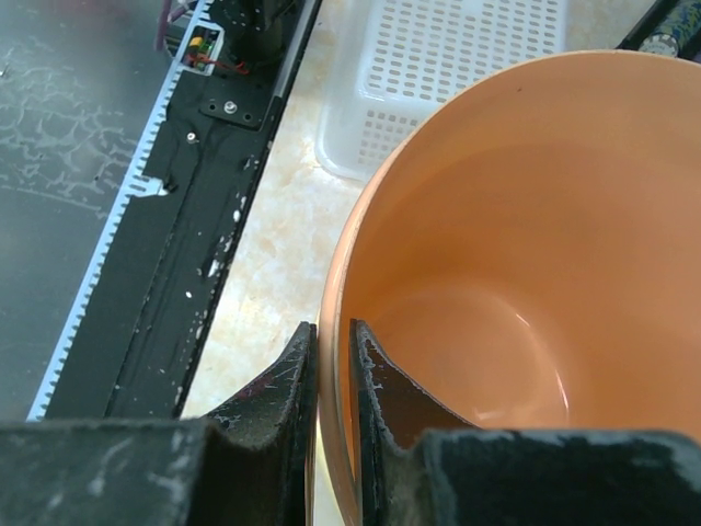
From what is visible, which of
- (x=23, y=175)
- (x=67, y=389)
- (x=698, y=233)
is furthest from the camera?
(x=23, y=175)

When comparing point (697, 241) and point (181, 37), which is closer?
point (697, 241)

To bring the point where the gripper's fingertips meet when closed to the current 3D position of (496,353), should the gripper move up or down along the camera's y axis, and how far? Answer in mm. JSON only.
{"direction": "down", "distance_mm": 28}

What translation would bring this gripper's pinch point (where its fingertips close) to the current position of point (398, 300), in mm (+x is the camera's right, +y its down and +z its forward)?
(29, -1, 104)

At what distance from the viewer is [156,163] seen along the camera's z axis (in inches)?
19.70

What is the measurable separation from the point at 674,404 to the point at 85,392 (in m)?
0.469

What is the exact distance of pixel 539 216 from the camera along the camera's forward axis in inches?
9.72

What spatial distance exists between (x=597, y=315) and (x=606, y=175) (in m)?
0.077

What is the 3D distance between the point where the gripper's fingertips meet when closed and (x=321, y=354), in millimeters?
37

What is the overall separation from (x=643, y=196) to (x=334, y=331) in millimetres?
185

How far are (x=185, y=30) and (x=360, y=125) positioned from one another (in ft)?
0.829

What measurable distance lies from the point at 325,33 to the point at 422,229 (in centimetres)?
41.7

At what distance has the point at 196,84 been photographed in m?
0.524

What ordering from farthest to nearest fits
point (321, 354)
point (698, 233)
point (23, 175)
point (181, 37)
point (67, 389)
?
point (181, 37), point (23, 175), point (67, 389), point (698, 233), point (321, 354)

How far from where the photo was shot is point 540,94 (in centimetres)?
19.7

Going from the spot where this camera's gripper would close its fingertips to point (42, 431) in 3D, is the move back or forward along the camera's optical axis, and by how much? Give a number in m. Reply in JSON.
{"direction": "back", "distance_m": 0.116}

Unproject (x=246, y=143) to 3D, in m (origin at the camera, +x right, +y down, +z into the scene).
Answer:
(-0.113, -0.131, 0.518)

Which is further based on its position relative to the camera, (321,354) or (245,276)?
(245,276)

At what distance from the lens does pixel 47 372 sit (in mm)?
449

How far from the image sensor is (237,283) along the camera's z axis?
0.486 metres

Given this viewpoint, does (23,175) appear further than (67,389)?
Yes

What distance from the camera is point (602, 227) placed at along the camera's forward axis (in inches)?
9.57

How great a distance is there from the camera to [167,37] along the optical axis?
0.536 metres

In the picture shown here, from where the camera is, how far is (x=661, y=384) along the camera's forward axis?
0.793 feet

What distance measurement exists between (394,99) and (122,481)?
436 millimetres

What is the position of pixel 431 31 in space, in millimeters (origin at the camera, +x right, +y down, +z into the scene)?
(77, -221, 451)

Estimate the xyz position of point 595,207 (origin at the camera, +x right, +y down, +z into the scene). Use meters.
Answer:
(0.124, -0.028, 0.239)
